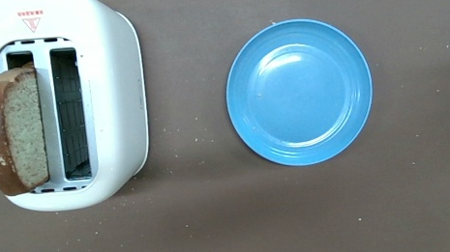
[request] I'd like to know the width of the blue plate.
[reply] 19.8cm
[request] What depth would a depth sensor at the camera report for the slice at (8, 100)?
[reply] 30.1cm
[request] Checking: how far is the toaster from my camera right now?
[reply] 35.8cm
